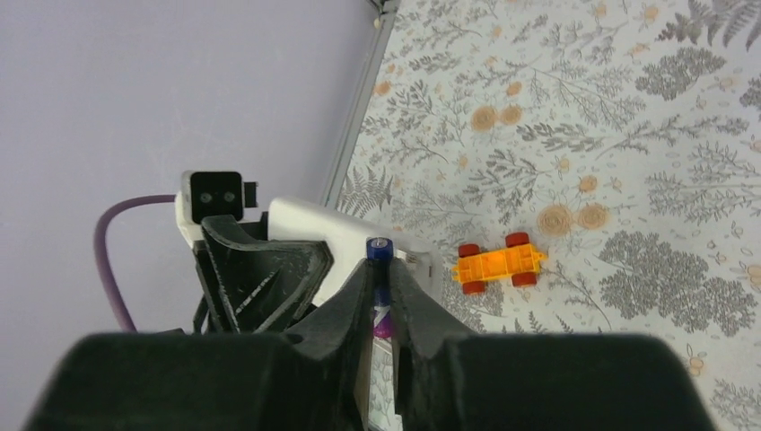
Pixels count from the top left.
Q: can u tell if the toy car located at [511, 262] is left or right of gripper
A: right
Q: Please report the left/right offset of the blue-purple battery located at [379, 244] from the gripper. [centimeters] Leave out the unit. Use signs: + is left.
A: 0.1
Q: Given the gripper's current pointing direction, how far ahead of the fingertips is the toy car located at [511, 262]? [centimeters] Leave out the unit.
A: 17.3
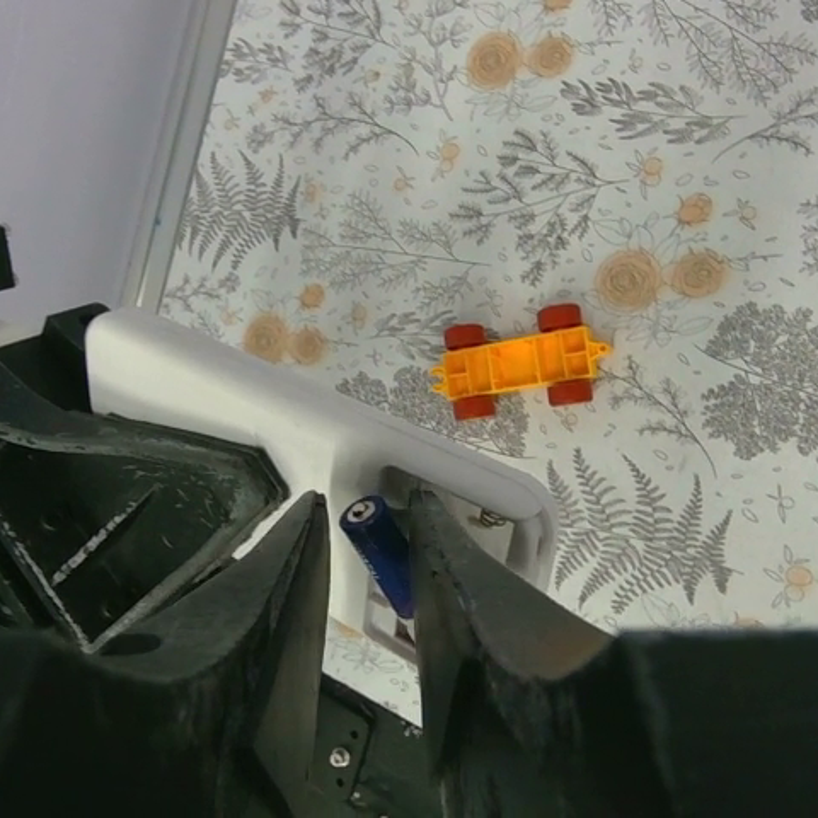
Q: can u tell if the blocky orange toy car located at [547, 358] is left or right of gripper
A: right
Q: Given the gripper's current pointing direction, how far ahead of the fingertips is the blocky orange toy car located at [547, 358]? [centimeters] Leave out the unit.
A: 24.6
